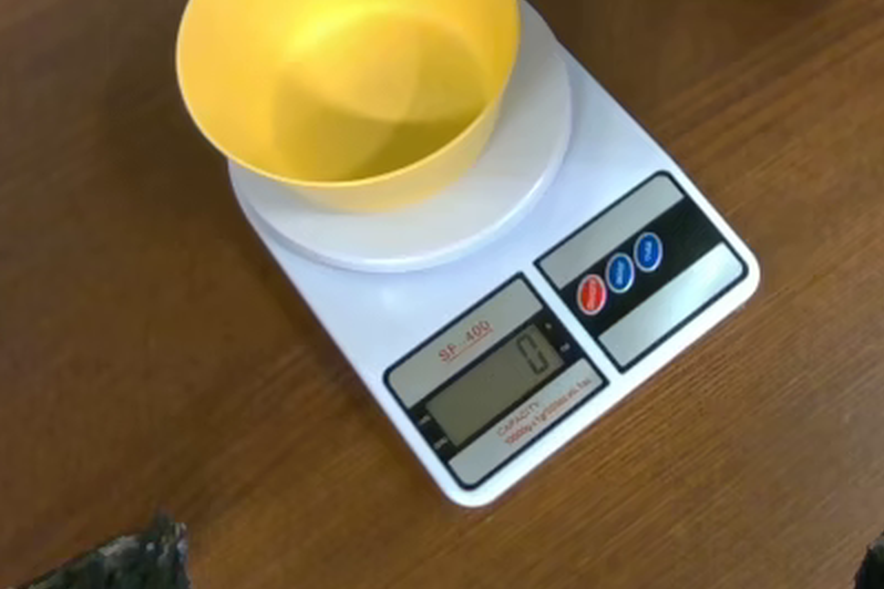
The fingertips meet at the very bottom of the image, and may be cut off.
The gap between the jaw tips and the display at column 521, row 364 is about eighteen centimetres.
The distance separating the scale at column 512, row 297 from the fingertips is nineteen centimetres.
